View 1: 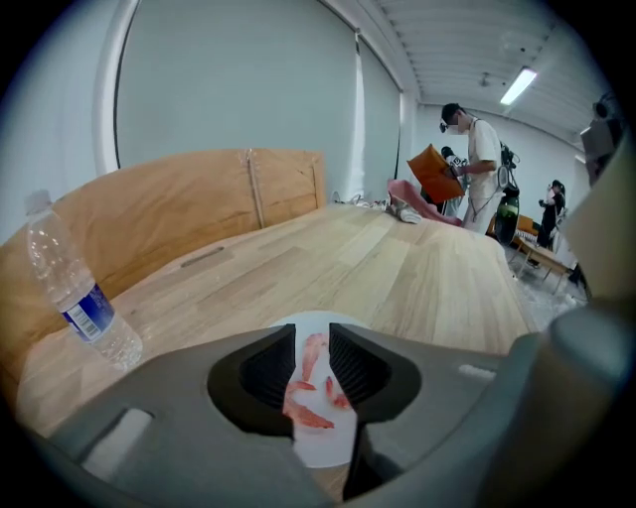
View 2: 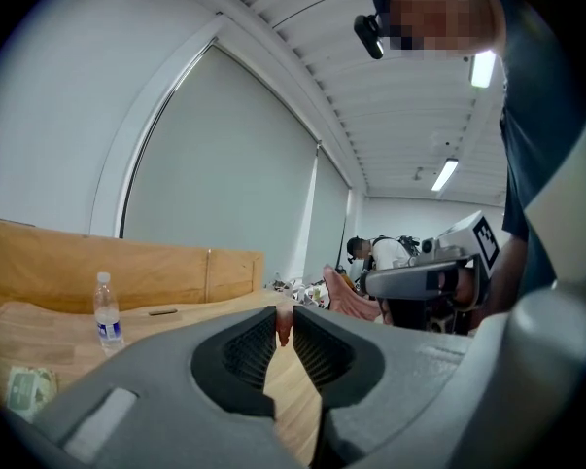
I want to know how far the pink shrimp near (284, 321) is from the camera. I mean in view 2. Roughly 10.1 cm.
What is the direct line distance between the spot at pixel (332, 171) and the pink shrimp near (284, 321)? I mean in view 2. Roughly 291.3 cm.
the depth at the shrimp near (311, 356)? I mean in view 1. Roughly 13.9 cm.
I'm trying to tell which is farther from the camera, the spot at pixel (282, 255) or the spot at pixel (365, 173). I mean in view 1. The spot at pixel (365, 173).
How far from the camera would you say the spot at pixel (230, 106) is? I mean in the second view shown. Roughly 90.1 cm.
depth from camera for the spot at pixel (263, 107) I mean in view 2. Roughly 116.4 cm.
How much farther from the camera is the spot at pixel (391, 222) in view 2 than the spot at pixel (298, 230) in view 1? 328.4 cm.
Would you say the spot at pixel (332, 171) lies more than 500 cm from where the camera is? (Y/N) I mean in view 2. N.
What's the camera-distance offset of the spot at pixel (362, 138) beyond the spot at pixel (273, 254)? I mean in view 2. Roughly 66.2 cm.
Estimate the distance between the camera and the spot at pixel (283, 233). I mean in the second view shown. Roughly 162.4 cm.
